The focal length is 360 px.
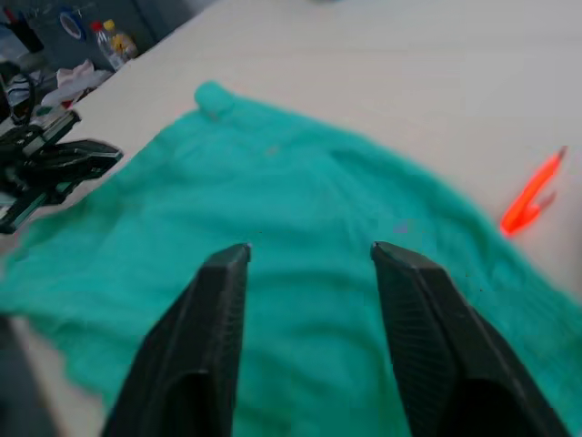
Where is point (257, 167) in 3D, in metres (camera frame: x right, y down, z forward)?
(-0.024, -0.036, 0.267)

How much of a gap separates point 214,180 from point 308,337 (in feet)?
0.516

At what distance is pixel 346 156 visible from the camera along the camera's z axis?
0.764 feet

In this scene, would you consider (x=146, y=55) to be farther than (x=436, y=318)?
Yes

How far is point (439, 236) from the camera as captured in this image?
0.171 metres

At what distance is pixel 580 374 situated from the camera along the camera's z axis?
11.6cm

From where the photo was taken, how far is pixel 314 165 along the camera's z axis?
0.238 metres

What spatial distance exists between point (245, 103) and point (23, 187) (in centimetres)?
20.0

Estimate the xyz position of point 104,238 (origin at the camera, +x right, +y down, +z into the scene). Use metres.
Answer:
(-0.152, 0.019, 0.289)

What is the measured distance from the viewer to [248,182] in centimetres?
25.5

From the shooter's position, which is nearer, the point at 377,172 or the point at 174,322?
the point at 174,322

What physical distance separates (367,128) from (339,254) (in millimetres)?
110

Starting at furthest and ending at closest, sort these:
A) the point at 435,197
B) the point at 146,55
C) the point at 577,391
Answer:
the point at 146,55, the point at 435,197, the point at 577,391

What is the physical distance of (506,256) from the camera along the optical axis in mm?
150

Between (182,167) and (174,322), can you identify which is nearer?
(174,322)

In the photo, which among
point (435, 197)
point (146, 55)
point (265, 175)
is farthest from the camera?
point (146, 55)

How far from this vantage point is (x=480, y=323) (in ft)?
0.209

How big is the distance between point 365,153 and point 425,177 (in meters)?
0.044

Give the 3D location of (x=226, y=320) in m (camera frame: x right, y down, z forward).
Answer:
(-0.012, 0.020, 0.067)

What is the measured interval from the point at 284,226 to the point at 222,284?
0.455ft

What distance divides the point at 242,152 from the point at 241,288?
21.6 centimetres

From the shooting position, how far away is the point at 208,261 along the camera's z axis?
83mm

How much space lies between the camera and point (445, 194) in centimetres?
18.1
